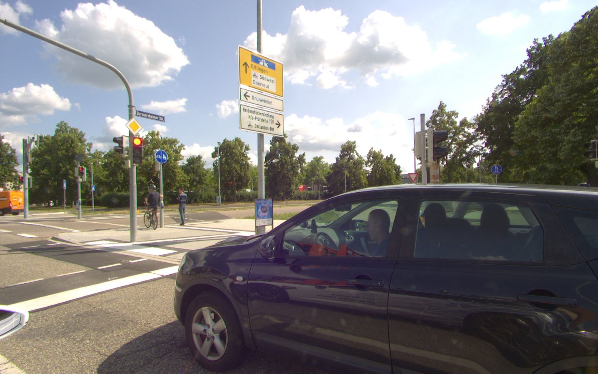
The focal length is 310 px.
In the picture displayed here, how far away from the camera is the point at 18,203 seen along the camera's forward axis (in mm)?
31560

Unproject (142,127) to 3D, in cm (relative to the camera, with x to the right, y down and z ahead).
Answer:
(-509, -202, 994)

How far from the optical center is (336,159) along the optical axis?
6899 centimetres

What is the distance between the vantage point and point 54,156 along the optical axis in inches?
2133

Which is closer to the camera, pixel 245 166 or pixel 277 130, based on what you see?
pixel 277 130

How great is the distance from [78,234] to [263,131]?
7695mm

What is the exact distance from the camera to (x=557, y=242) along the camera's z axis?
2045mm

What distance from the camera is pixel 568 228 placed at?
1553 mm

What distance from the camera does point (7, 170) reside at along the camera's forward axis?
134 feet

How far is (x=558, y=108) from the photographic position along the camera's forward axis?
16601mm

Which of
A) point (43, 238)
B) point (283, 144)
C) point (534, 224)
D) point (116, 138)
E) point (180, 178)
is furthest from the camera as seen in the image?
point (283, 144)

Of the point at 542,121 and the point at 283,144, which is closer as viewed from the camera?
the point at 542,121

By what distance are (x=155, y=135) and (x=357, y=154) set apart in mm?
42290

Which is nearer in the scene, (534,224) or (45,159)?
(534,224)

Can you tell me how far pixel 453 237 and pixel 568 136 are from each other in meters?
17.7

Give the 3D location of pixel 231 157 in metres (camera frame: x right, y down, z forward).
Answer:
(-9.87, -4.94, 44.31)

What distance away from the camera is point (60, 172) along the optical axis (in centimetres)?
4804

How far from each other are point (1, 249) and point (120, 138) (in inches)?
169

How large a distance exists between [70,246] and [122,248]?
69.5 inches

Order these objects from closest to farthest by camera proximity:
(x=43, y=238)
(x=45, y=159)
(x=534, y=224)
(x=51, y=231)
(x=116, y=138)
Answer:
(x=534, y=224), (x=116, y=138), (x=43, y=238), (x=51, y=231), (x=45, y=159)

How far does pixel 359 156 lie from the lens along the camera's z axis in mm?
68001

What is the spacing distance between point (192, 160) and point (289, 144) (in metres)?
16.0

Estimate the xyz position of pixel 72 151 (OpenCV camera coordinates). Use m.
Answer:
(-34.90, -6.11, 46.94)
